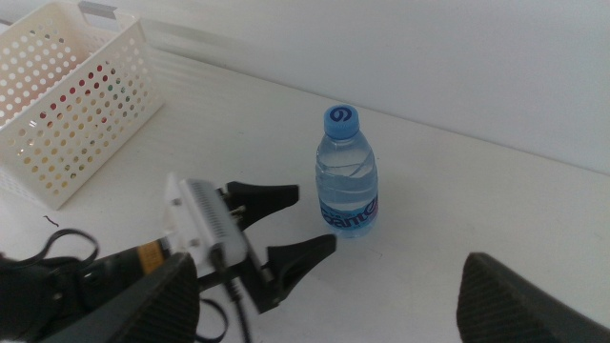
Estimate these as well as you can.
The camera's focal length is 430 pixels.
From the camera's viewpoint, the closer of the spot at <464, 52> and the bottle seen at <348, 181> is the bottle seen at <348, 181>.
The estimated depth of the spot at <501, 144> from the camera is 56 cm.
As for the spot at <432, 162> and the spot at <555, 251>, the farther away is the spot at <432, 162>.
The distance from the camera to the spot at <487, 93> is 52 cm.
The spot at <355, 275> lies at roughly 45 cm from the camera.
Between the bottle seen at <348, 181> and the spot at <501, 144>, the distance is 27 cm.
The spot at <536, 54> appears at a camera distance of 46 cm.
